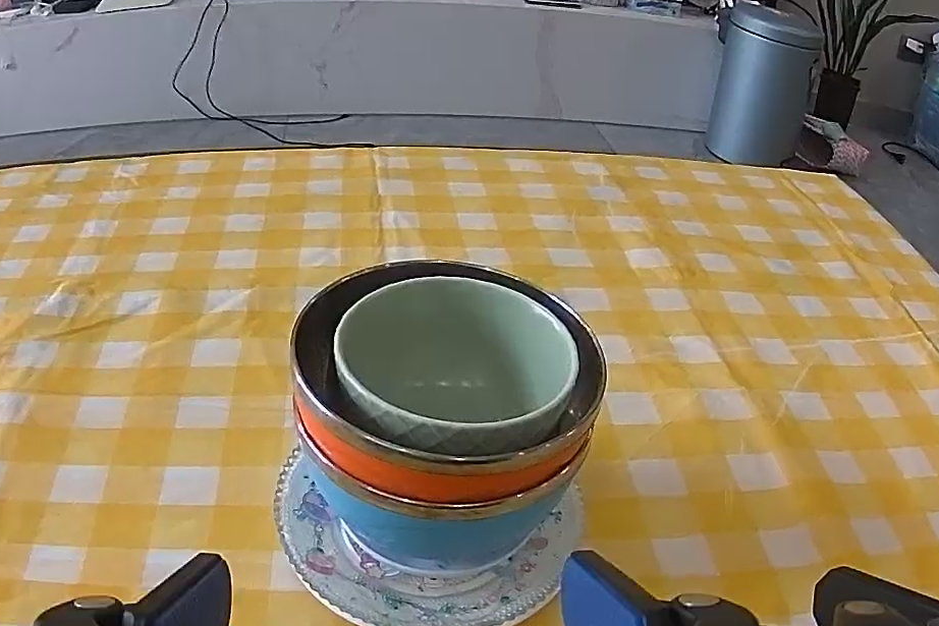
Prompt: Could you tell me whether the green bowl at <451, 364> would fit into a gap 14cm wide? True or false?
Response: true

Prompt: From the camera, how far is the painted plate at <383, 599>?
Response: 32.2cm

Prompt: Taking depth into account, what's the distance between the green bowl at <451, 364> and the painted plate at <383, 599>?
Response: 10.6cm

